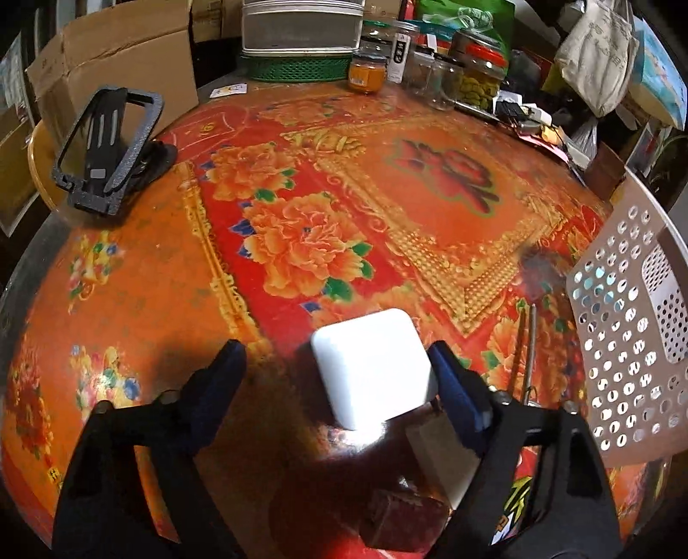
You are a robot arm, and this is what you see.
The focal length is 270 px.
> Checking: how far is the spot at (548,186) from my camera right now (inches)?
~11.7 inches.
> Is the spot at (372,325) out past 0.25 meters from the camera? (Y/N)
N.
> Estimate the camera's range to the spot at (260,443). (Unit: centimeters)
~10.9 centimeters.
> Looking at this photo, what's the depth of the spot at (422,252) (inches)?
~7.4 inches.
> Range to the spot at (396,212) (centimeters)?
~20.9 centimeters.
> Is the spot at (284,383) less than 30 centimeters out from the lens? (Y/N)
Y.
